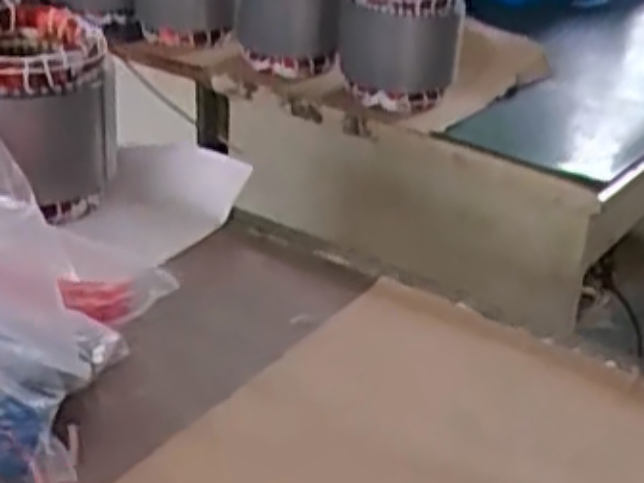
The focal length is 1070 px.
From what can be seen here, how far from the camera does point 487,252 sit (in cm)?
141.3

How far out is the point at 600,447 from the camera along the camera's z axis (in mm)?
751

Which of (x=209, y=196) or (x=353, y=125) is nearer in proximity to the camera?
(x=209, y=196)

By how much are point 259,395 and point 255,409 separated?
2.4 centimetres

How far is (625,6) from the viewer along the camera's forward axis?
209.5 cm

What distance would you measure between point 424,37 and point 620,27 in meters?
0.841

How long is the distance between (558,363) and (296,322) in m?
0.213

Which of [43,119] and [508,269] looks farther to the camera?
[508,269]

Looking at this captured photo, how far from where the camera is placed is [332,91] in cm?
148.1

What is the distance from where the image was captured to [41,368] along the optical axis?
69.3 cm

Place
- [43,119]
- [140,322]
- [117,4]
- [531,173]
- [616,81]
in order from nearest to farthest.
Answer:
[140,322]
[43,119]
[531,173]
[117,4]
[616,81]

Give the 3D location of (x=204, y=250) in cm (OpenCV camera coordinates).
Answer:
(-10.7, 0.8, 98.6)

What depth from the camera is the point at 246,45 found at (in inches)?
60.79

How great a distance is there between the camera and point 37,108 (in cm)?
93.9

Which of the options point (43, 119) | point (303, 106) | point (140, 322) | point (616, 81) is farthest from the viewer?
point (616, 81)

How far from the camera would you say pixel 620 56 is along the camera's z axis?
2163mm

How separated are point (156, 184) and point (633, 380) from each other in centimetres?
47.4

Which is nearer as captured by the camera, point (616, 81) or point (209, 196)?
point (209, 196)

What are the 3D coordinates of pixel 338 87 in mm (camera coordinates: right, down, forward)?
(22, -213, 1476)

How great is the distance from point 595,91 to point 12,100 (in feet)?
4.973

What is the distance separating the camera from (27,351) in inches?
26.92

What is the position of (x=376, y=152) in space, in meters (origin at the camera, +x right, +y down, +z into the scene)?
(0.073, -0.119, 1.431)

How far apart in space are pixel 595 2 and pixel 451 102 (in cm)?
74.0
